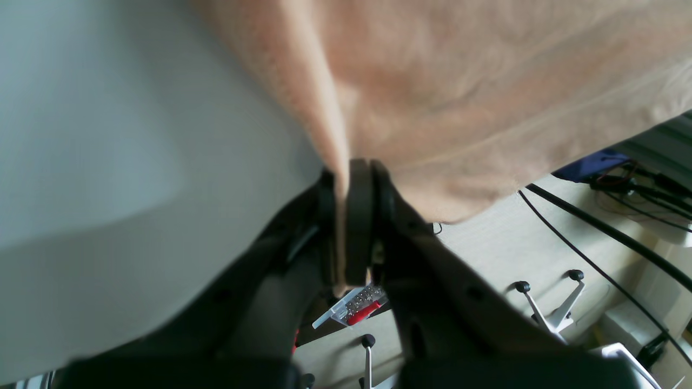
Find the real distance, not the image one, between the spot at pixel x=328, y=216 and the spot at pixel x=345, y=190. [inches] Approximately 0.4 in
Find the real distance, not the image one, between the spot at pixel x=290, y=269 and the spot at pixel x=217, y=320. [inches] Approximately 1.0 in
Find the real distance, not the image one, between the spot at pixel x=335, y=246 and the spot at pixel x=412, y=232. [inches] Approximately 1.1 in
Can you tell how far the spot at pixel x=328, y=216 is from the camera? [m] Approximately 0.093 m
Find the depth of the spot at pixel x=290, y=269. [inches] Approximately 3.1 in
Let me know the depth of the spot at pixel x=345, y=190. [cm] Approximately 9.7 cm
